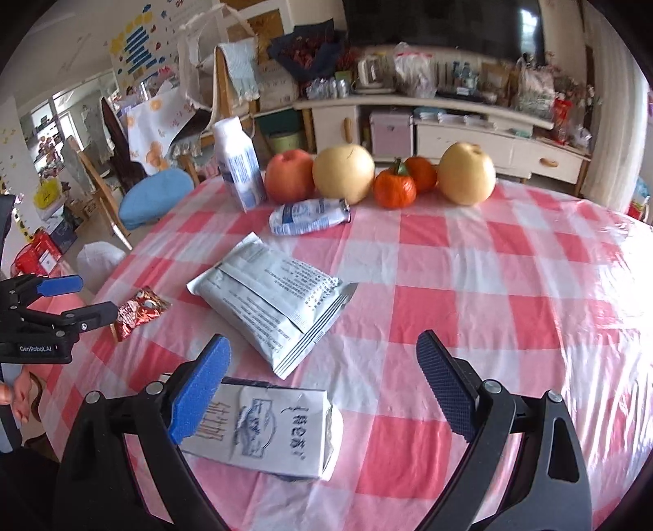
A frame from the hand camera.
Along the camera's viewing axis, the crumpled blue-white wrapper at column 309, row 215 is 275 mm out.
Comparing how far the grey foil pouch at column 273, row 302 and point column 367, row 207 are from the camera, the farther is point column 367, row 207.
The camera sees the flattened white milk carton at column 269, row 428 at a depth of 117 mm.
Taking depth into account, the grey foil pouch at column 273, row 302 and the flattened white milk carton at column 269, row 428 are 100 mm apart.
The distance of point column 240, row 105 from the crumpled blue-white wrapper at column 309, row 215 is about 1313 mm.
